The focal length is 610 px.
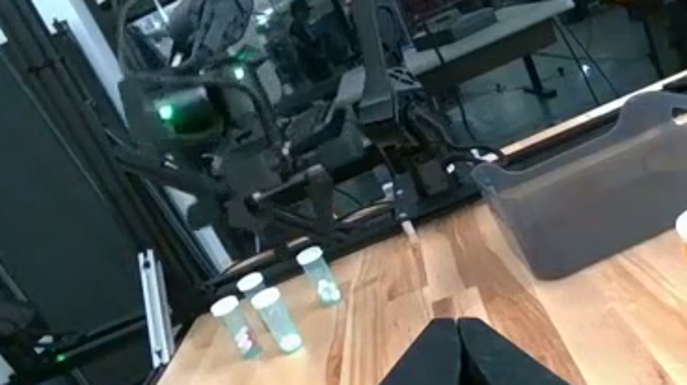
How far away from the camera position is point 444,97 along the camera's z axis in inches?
44.11

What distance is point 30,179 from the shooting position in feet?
9.266

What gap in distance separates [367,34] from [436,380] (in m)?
0.664

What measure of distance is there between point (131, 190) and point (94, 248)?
89.17 inches

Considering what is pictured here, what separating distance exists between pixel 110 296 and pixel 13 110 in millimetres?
922

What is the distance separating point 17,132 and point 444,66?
2386 mm

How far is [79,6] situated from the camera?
142.03 inches

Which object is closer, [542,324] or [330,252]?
[542,324]

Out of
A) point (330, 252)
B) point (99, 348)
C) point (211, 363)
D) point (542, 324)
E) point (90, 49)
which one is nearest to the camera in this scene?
point (542, 324)

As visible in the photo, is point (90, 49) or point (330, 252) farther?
point (90, 49)

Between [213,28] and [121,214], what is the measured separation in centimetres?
29.8

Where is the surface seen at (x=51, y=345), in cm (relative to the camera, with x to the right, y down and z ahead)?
(-39.8, 21.1, 85.5)

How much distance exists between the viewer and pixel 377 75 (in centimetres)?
70.7

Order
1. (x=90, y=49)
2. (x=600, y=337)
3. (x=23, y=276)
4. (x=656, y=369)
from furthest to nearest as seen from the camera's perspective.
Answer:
(x=90, y=49)
(x=23, y=276)
(x=600, y=337)
(x=656, y=369)

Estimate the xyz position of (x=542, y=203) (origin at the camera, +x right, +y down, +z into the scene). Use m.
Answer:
(0.153, 0.008, 0.448)

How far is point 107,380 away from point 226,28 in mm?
2540

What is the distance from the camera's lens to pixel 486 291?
0.511 metres

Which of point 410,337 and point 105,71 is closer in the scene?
point 410,337

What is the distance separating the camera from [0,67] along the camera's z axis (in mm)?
2867

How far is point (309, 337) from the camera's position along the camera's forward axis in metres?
0.586

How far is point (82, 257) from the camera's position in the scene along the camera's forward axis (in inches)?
111.20

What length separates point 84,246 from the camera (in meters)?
2.828

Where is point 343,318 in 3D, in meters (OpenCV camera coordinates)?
(0.001, 0.125, 0.591)
